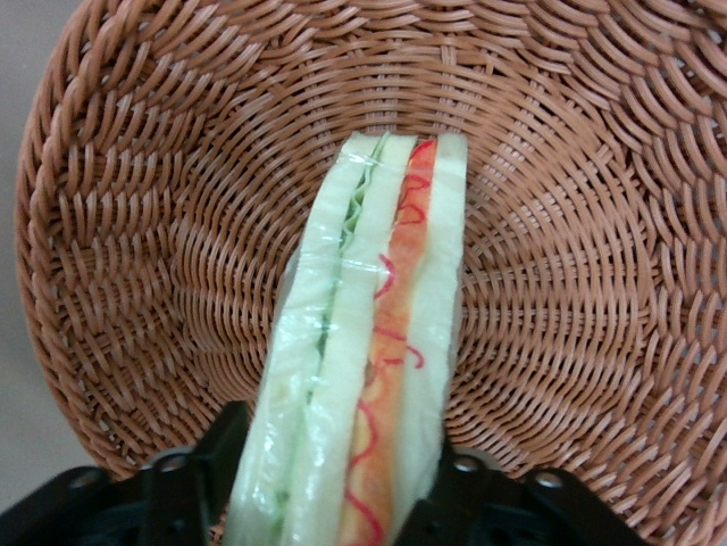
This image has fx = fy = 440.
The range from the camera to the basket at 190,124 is 183 millimeters.
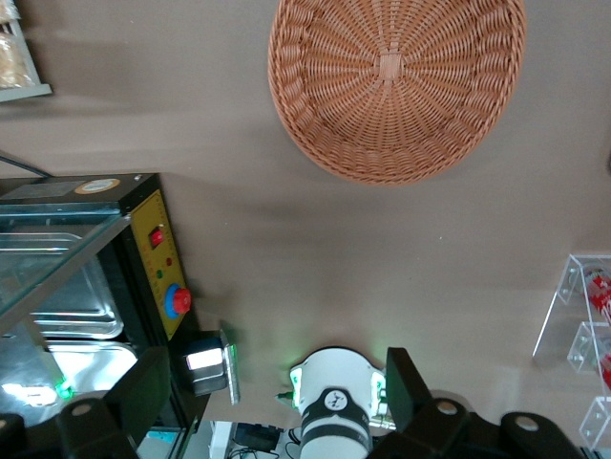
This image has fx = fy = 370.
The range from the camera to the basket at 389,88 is 485 millimeters.
